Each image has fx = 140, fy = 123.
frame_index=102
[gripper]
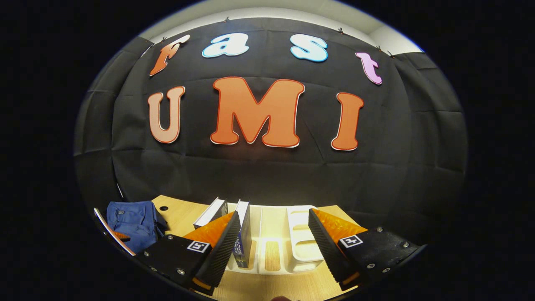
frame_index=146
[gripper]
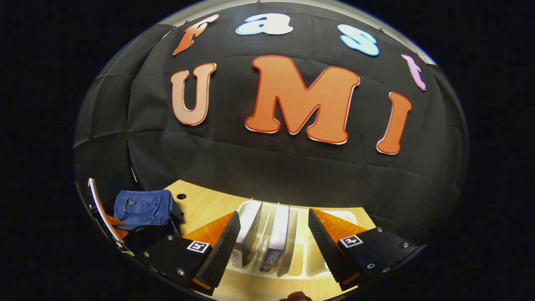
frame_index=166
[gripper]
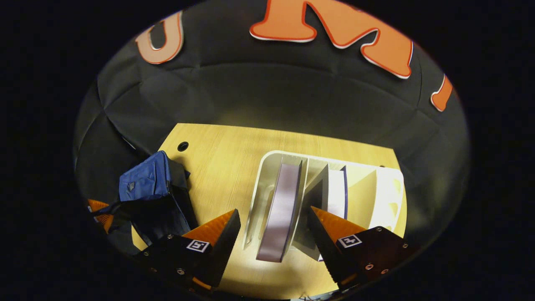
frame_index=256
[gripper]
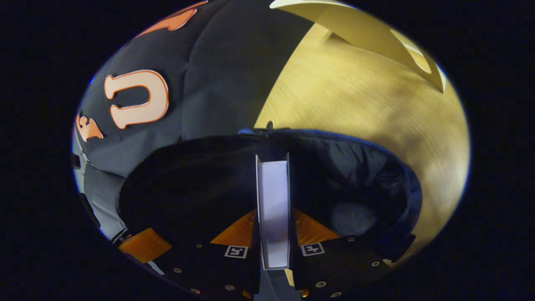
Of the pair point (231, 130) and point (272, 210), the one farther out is point (231, 130).
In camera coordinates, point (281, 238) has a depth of 10.9 centimeters.
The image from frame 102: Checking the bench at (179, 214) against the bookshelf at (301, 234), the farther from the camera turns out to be the bench.
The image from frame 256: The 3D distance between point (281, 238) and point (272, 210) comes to 3.6 centimeters.
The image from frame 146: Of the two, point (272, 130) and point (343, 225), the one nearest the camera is point (343, 225).
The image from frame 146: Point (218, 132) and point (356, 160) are 56.6 centimeters apart.
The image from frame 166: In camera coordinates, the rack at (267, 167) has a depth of 28.1 centimeters.
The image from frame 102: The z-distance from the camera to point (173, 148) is 53.4 centimeters.
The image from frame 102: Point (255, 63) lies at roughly 45.7 centimeters from the camera.
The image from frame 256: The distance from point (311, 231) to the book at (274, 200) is 5.1 centimeters.
